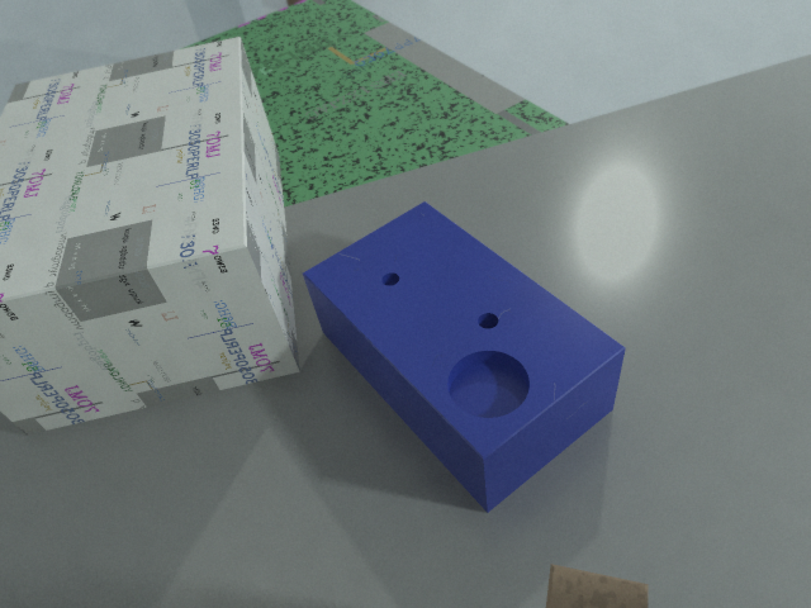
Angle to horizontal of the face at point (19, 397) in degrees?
90

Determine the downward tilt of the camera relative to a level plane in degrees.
47

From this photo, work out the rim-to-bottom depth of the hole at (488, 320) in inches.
0.3

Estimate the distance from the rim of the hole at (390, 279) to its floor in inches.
0.2

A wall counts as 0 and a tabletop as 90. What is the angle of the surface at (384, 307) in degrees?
90

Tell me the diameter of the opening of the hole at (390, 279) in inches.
0.3

